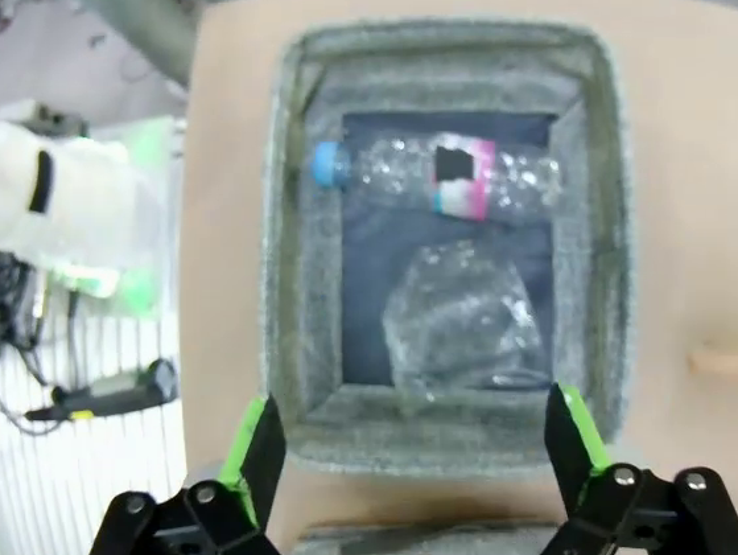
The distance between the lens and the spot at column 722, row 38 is 0.328 m.
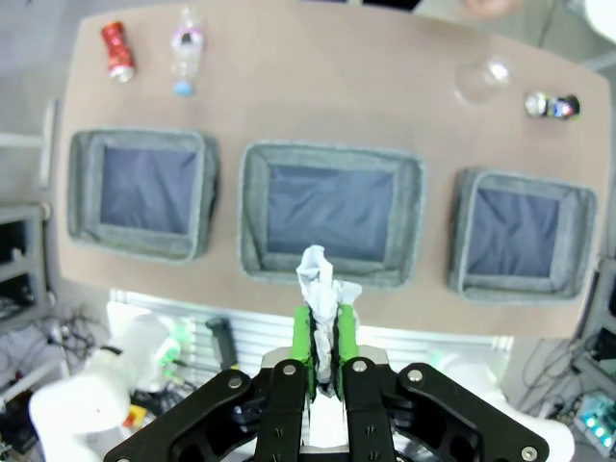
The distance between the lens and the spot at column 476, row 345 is 0.788 m.
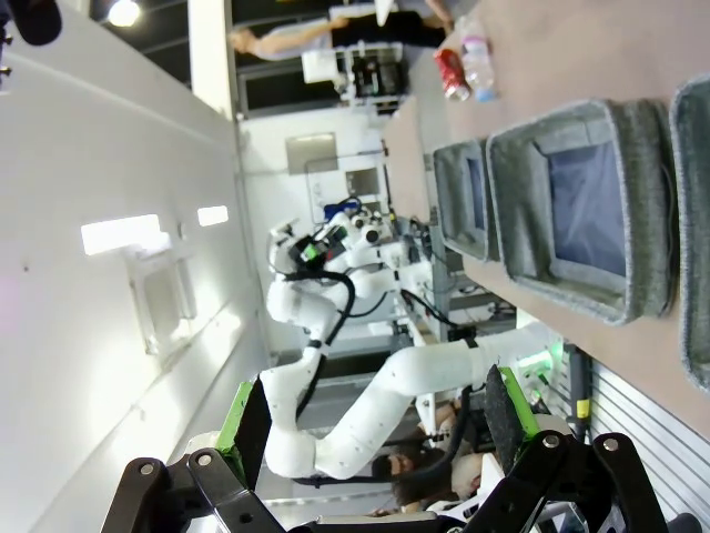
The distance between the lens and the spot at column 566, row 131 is 0.459 m.
